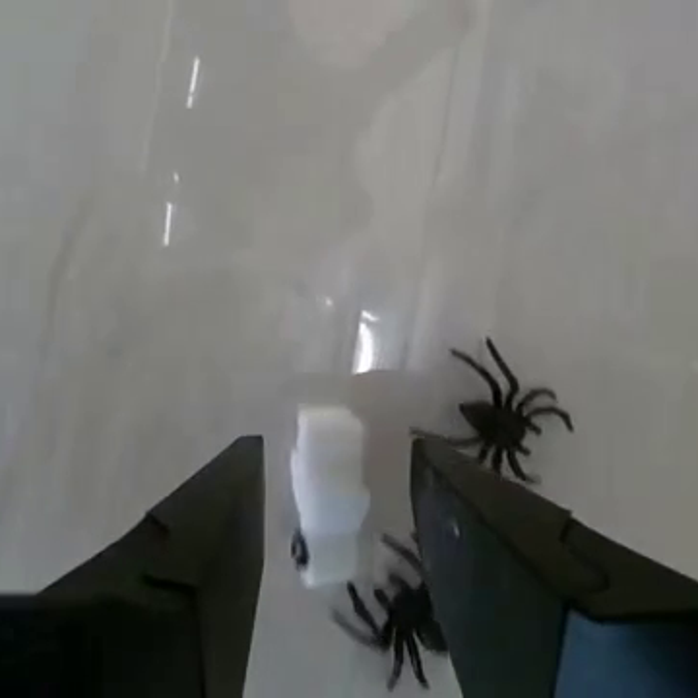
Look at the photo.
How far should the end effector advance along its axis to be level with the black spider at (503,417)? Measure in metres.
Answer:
0.024 m
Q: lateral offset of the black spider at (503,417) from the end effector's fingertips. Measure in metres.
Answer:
Right 0.036 m
